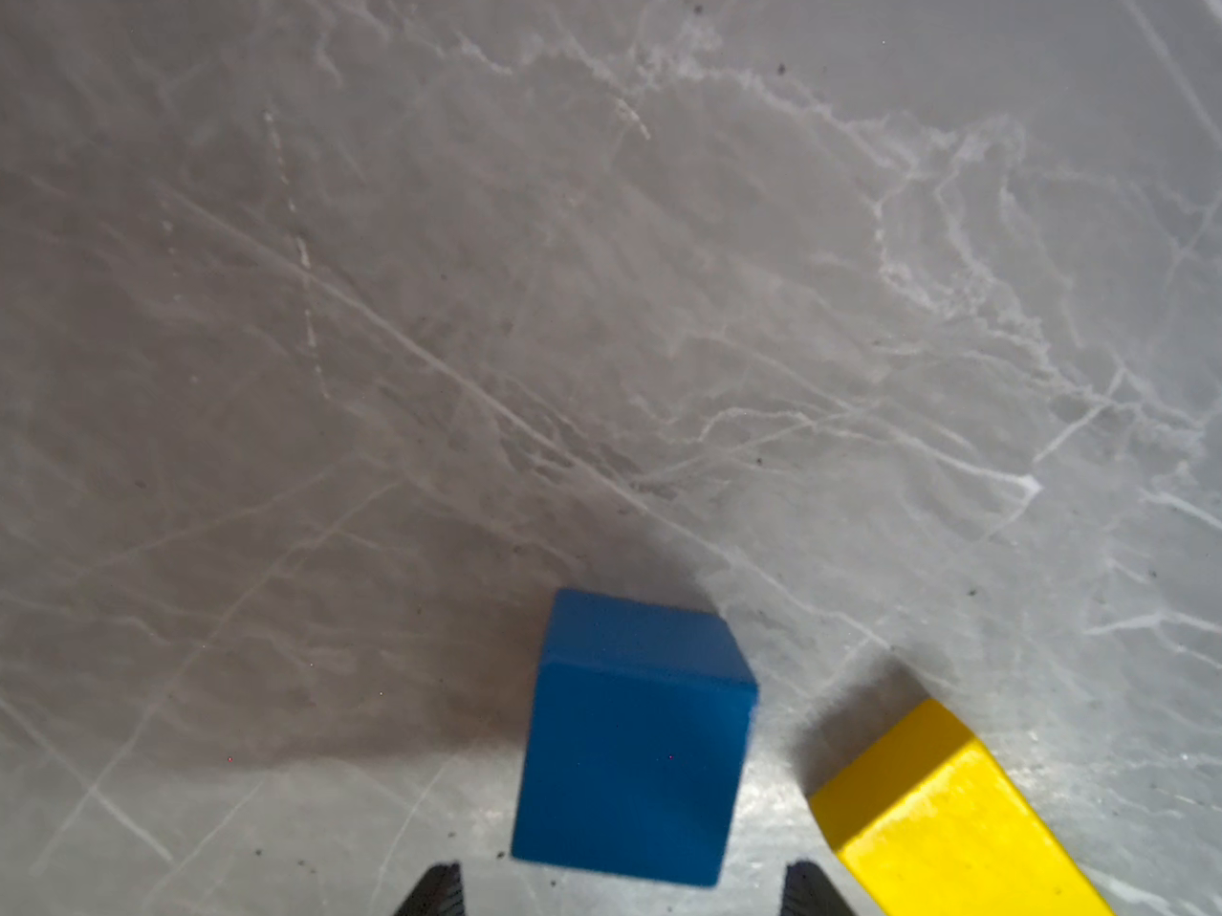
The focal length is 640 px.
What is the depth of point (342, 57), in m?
0.097
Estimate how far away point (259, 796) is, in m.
0.119
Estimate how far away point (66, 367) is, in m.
0.104
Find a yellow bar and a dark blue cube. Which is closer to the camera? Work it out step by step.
Yellow bar: pixel (979, 883), depth: about 10.9 cm
Dark blue cube: pixel (635, 739), depth: about 8.7 cm
Comparison: 8.7 < 10.9
Closer to the camera: dark blue cube
